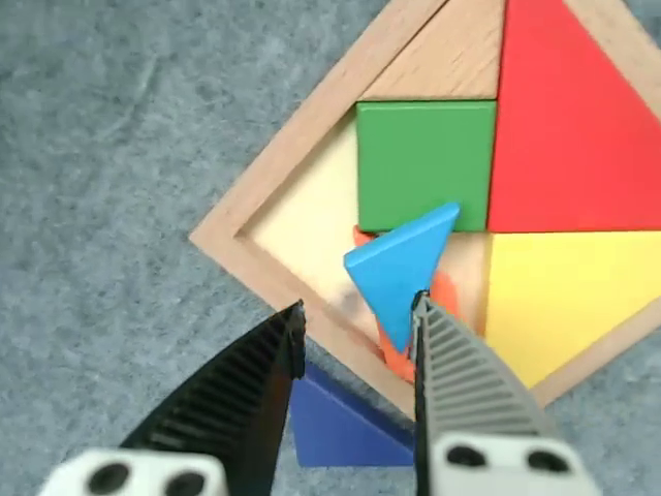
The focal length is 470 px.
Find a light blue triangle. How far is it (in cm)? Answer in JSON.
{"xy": [403, 271], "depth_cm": 12.5}
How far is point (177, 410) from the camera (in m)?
0.088
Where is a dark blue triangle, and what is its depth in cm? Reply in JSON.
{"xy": [346, 425], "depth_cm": 16.0}
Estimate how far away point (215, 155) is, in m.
0.136
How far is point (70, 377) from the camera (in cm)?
17.1
